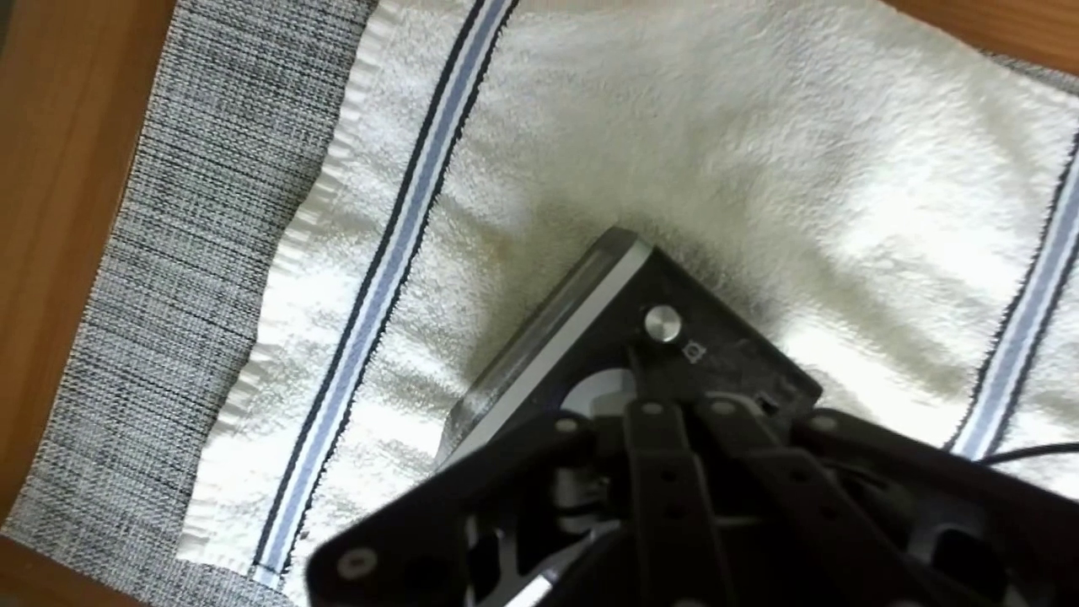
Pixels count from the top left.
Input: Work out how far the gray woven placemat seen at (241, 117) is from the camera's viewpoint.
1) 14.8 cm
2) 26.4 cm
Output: 2
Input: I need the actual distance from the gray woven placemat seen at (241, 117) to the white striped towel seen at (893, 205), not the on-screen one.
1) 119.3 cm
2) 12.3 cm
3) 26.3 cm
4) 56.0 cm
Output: 3
